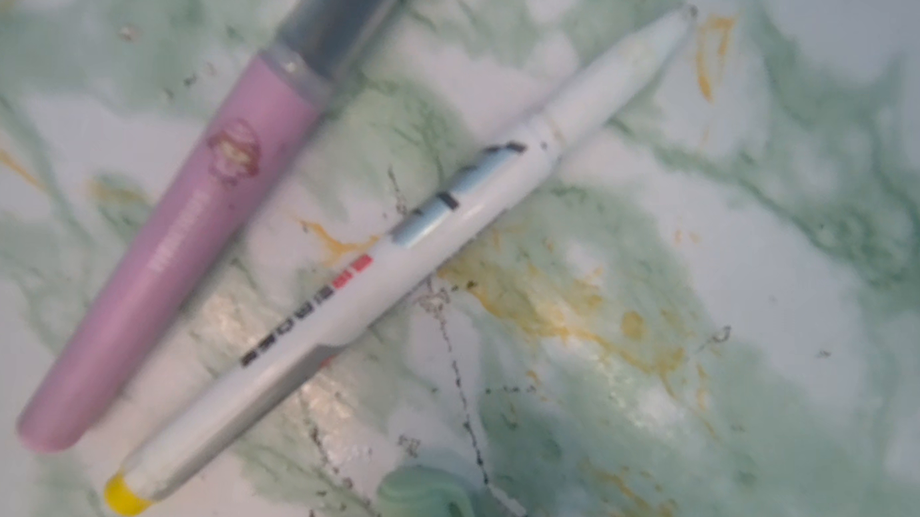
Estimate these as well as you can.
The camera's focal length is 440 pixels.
At its longest, the white pen near (331, 320) measures roughly 131 mm.
